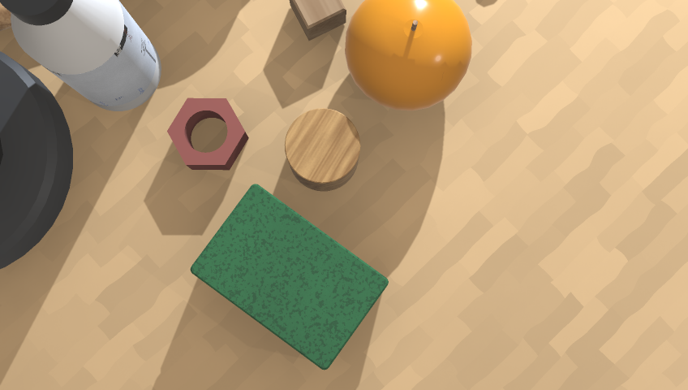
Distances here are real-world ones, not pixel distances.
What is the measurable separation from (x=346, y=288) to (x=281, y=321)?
0.039 metres

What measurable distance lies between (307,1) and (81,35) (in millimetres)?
141

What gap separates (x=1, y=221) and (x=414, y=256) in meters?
0.231

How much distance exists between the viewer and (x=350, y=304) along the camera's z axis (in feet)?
1.412

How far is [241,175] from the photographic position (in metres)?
0.473

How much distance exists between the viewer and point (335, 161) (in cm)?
43.5

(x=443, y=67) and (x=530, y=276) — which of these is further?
(x=530, y=276)

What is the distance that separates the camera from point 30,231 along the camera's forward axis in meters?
0.442

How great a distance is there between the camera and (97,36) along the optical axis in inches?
14.73

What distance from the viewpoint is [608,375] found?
0.462 m

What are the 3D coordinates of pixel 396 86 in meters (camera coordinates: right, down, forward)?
(0.028, -0.058, 0.425)

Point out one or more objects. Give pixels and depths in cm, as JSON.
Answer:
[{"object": "nut", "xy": [195, 115], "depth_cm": 46.1}, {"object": "sponge", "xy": [290, 276], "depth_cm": 43.2}]

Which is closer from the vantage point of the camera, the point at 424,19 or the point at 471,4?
the point at 424,19

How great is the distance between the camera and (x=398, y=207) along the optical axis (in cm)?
47.2

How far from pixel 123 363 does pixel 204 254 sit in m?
0.087

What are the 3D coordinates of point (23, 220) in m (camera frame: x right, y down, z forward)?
(-0.174, 0.014, 0.434)

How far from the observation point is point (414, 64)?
1.372 ft

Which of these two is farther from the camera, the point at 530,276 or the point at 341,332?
the point at 530,276
